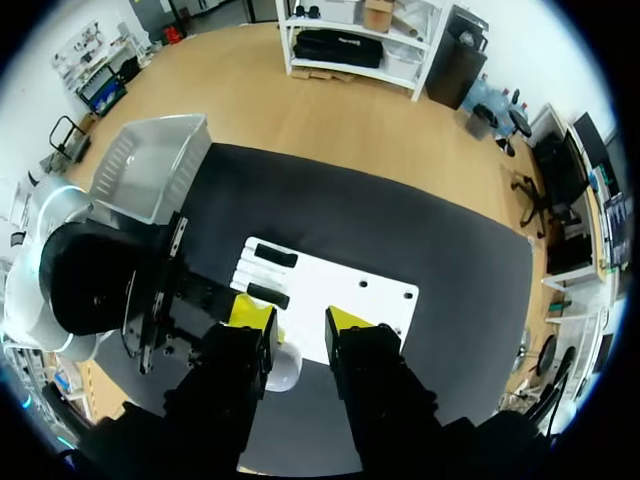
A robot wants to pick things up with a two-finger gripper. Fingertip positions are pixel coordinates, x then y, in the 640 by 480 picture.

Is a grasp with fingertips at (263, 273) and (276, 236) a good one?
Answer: Yes

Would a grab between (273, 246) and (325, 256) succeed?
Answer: No

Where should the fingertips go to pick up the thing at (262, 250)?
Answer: [[273, 270], [281, 245]]

